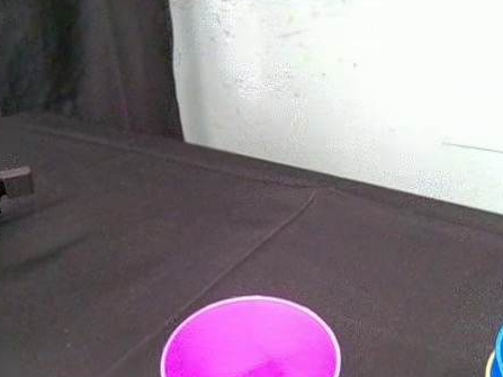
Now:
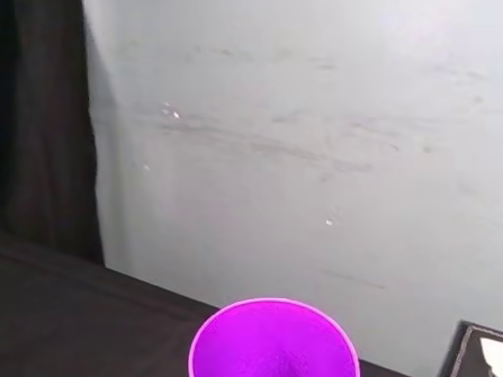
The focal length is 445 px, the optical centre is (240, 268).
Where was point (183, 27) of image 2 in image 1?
out of view
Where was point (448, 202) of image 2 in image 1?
out of view
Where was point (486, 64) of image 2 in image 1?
out of view
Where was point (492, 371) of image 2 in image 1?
out of view
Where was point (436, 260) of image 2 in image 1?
out of view
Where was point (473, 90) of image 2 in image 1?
out of view
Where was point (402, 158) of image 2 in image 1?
out of view
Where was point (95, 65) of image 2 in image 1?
out of view
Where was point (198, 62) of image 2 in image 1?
out of view
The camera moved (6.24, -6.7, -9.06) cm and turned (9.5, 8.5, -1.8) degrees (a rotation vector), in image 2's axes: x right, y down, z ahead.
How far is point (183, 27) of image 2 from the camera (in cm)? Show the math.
Match in image 1: out of view, so can't triangulate
Depth by eye: about 73.2 cm
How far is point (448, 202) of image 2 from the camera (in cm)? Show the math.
Match in image 1: out of view, so can't triangulate
Depth by eye: about 61.0 cm
